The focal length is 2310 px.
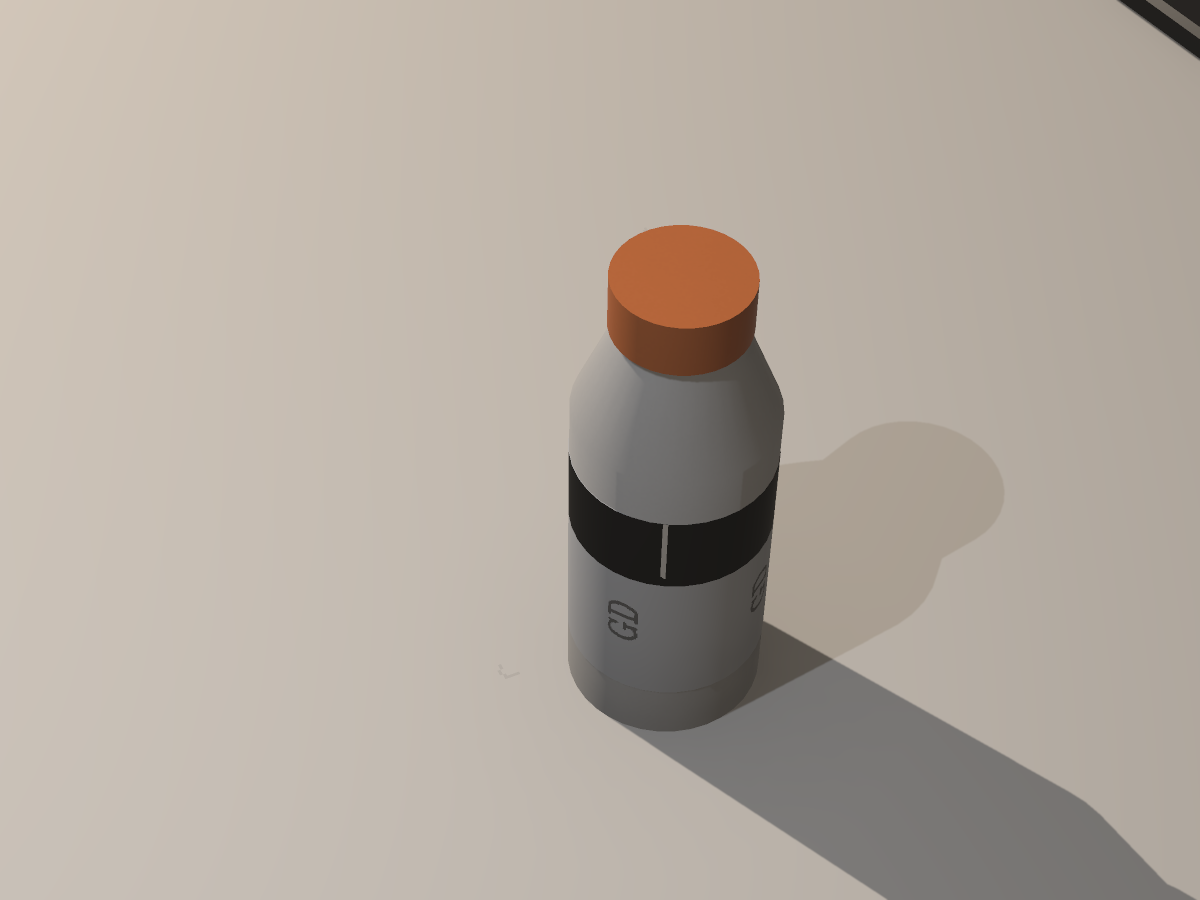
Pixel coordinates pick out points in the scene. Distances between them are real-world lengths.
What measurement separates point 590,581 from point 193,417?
143 millimetres

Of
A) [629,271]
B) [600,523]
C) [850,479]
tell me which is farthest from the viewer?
[850,479]

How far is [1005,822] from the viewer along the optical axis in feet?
1.687

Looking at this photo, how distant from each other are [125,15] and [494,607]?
26.2cm

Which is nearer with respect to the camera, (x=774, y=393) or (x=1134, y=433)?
(x=774, y=393)

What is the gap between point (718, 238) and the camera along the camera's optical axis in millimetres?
464

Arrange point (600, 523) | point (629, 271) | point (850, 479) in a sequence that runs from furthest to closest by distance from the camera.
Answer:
point (850, 479), point (600, 523), point (629, 271)

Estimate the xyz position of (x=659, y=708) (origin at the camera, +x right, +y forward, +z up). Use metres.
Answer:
(0.013, 0.523, -0.059)

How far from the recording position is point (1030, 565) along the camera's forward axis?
0.565 m

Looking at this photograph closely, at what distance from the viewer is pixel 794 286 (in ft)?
2.073

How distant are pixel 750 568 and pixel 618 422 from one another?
5.3cm

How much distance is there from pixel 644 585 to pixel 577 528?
0.063ft

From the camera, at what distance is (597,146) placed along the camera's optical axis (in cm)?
67.1

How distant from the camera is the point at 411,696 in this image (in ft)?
1.757

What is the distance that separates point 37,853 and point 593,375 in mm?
163

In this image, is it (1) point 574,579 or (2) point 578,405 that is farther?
(1) point 574,579

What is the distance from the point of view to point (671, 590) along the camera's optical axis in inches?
19.38

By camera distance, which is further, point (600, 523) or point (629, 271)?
point (600, 523)

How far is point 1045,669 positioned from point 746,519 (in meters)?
0.102

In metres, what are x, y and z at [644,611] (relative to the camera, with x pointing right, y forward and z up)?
(0.010, 0.499, -0.035)

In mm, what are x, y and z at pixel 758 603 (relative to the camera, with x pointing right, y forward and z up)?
(35, 515, -34)

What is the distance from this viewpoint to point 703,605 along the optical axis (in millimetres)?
498

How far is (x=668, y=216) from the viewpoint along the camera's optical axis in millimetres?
651
